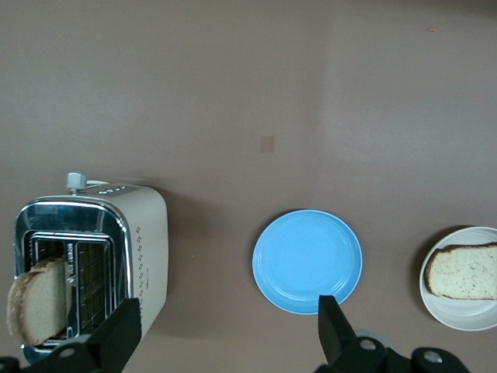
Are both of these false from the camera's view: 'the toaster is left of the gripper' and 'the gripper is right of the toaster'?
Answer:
No
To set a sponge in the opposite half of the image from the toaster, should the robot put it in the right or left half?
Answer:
Right
